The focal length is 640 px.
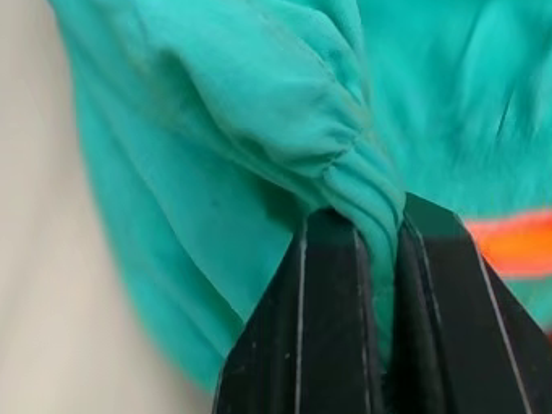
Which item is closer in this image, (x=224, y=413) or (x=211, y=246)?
(x=224, y=413)

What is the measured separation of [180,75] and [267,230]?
1.21 inches

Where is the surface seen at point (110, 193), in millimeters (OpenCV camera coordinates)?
(-43, -4, 173)

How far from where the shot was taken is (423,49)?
0.572 ft

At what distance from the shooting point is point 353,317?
67mm

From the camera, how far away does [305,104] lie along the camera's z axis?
90 mm

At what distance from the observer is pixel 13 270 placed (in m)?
0.20

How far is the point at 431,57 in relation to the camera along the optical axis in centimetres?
17.2

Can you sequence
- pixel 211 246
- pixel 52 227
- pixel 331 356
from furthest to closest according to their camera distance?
pixel 52 227 → pixel 211 246 → pixel 331 356

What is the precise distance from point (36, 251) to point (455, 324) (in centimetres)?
16.8

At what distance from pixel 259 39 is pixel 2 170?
0.16 meters

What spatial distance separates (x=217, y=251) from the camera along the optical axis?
124 mm

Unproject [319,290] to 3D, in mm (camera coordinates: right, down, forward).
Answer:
(5, 9, 70)

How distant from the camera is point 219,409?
0.211 ft

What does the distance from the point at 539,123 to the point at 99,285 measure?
133 mm

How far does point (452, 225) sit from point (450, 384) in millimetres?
22

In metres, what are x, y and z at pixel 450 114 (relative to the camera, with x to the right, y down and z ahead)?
(0.045, -0.024, 0.159)

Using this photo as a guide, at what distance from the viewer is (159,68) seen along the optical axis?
112 mm

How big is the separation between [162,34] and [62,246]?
0.12 m

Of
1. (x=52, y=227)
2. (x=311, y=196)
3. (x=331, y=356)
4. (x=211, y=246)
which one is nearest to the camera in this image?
(x=331, y=356)

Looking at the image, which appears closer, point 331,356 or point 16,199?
point 331,356

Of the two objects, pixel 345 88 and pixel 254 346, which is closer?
pixel 254 346

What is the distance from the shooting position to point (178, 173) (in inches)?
5.12
